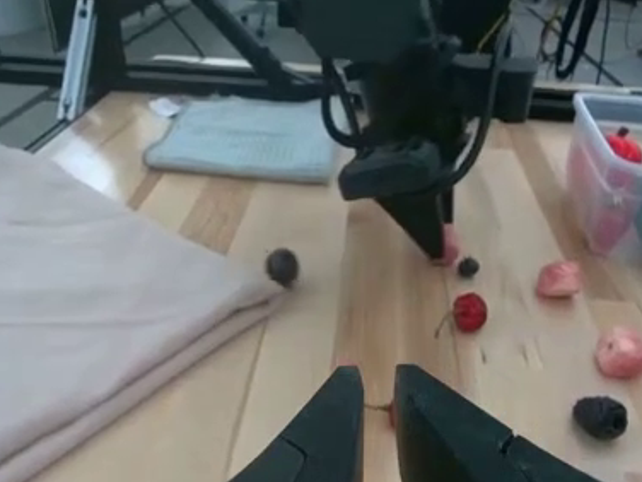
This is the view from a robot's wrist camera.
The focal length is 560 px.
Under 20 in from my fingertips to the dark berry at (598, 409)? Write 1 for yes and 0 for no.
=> 1
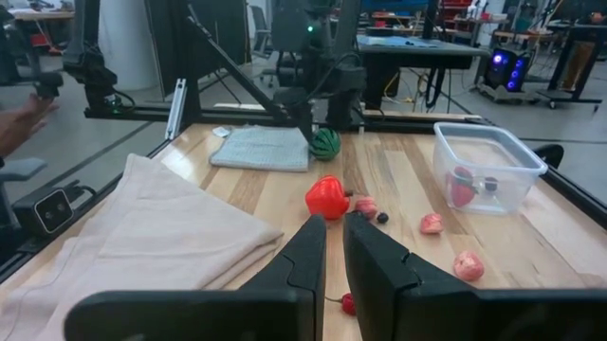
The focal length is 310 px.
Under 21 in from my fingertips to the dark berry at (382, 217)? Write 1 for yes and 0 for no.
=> 1
